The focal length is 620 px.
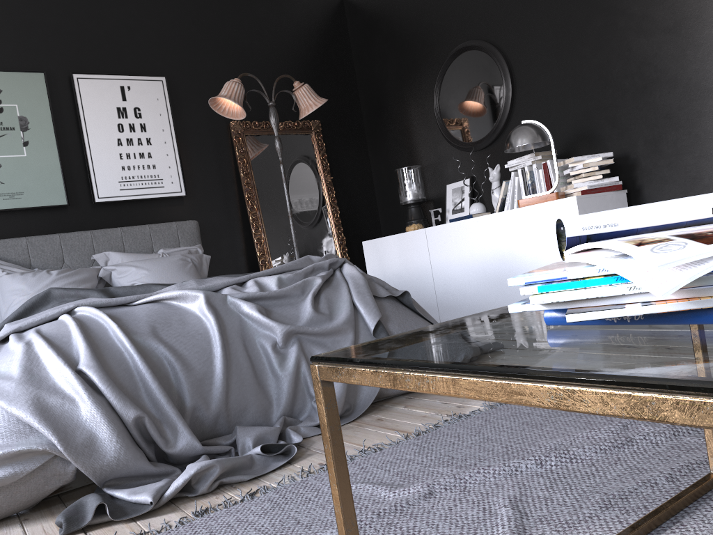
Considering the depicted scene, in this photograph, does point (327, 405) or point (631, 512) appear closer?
point (327, 405)

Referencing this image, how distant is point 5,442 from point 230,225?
374cm

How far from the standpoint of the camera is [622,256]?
2.21 feet

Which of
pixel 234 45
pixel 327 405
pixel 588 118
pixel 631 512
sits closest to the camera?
pixel 327 405

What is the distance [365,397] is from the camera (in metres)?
2.89

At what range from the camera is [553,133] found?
474 centimetres

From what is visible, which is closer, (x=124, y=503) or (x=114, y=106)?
(x=124, y=503)

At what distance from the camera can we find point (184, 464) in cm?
245

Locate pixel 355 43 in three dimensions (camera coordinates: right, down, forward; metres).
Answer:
(-0.01, -2.51, 6.57)

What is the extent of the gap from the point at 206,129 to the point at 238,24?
44.6 inches

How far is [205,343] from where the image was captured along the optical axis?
264 centimetres

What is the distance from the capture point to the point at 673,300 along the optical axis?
0.63 metres

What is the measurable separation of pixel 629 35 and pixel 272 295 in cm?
306

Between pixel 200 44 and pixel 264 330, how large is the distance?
387cm

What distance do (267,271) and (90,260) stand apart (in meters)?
2.29

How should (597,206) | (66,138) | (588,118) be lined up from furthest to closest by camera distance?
(66,138), (588,118), (597,206)

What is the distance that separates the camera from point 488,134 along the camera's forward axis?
5219mm

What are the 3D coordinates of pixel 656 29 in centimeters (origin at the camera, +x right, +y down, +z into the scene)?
(194, -162, 399)

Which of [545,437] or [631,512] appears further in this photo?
[545,437]

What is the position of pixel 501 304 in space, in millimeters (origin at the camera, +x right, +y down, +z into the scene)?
(1071, 179, 4556)

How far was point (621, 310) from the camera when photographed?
25.1 inches

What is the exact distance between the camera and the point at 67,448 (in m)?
2.12

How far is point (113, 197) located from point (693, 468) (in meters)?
4.68
